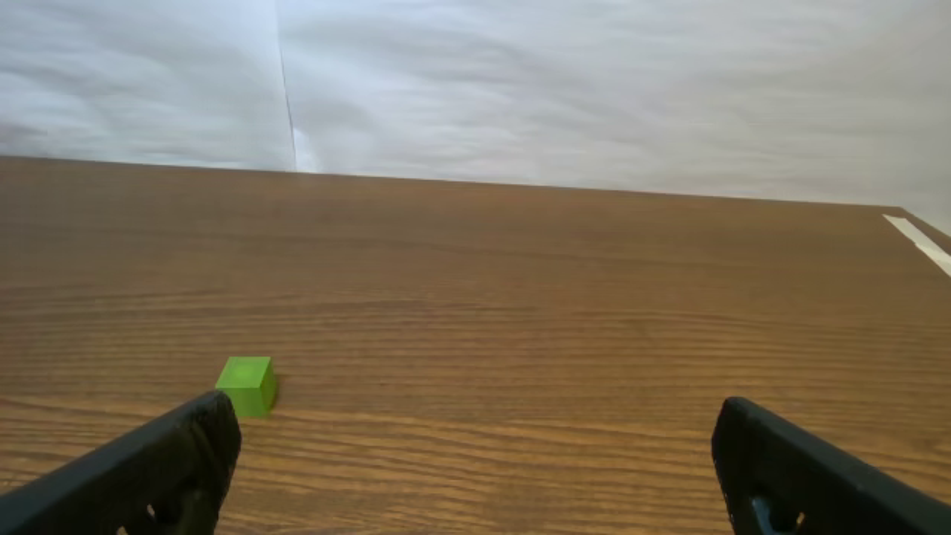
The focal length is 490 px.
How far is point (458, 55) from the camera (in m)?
0.56
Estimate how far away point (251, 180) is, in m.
0.61
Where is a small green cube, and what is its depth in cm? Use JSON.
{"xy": [245, 381], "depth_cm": 29.1}
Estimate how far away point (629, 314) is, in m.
0.41
